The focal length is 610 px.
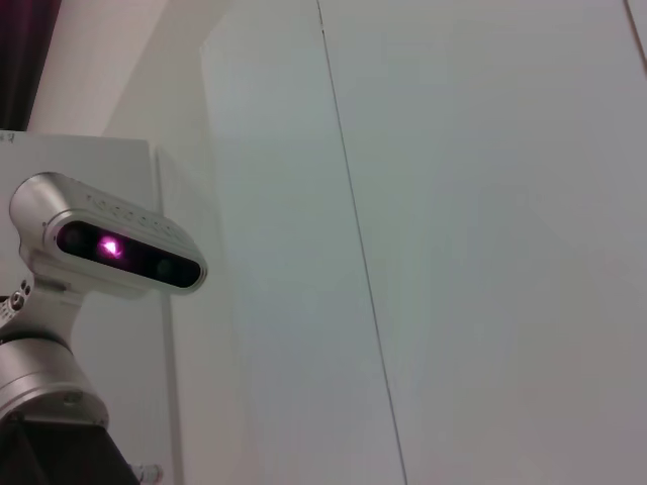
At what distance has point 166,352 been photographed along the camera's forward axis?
1330 mm

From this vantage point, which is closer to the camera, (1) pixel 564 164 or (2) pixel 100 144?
(1) pixel 564 164

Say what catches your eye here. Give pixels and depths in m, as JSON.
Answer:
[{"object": "wall", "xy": [455, 202], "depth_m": 0.624}]

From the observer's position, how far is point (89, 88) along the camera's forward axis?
6.106ft

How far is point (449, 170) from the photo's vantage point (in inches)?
24.87

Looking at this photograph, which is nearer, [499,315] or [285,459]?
[499,315]

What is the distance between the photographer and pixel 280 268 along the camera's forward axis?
2.961 feet

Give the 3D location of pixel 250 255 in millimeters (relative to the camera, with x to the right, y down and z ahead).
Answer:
(-129, 17, 979)

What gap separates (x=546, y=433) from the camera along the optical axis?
1.780ft

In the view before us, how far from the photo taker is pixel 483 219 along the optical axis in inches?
23.44

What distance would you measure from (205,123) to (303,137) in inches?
13.55

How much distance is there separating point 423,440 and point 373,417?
0.08 metres

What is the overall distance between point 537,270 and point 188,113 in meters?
0.84

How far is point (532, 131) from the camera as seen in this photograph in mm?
552

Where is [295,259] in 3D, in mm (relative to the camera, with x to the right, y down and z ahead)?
(-49, 21, 869)

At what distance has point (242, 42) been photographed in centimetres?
100.0

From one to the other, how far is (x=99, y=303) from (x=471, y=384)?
0.95 meters

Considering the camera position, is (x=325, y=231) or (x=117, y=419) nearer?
(x=325, y=231)
